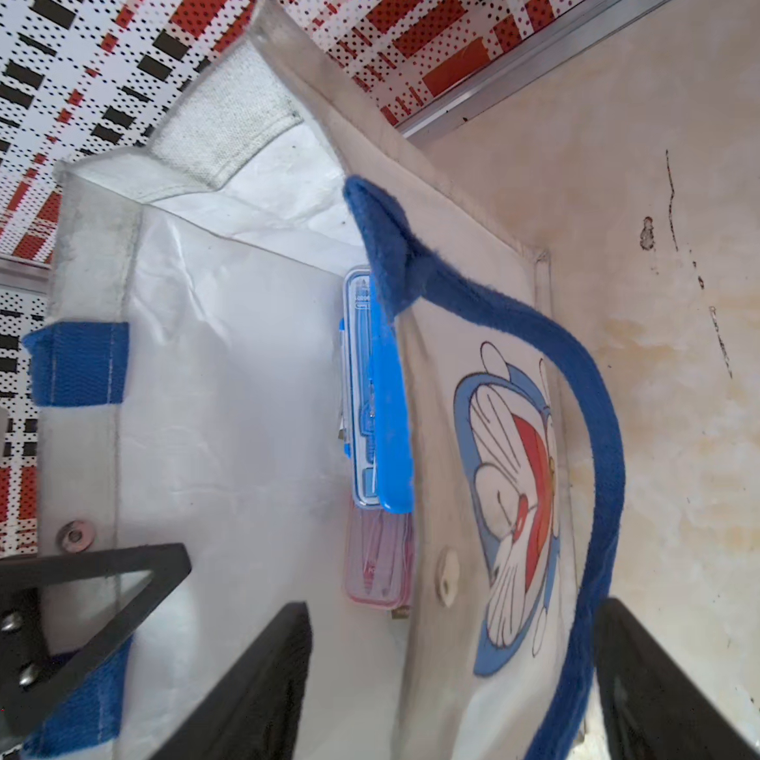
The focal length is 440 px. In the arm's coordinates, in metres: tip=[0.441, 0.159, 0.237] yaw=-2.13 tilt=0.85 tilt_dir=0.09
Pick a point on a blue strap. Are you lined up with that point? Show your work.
Blue strap: at (79, 351)
Where the gripper would land, going straight down: (643, 529)
Error right in the image ≈ -0.193 m
Error up in the image ≈ 0.083 m
Image right, in the arm's axes = (cos(yaw), sin(yaw)) = (cos(-2.13), sin(-2.13)) = (-0.531, -0.848)
Image up, in the arm's axes = (-sin(yaw), cos(yaw)) = (0.848, -0.531)
Move = error right × image right + error up × image up = -0.193 × (-0.531, -0.848) + 0.083 × (0.848, -0.531) = (0.173, 0.120) m
Goal = tip + move = (0.441, 0.159) + (0.173, 0.120) = (0.614, 0.279) m
Distance to move = √(0.173² + 0.120²) = 0.211 m
Lined up (within 0.02 m)? 0.211 ≥ 0.02, so no
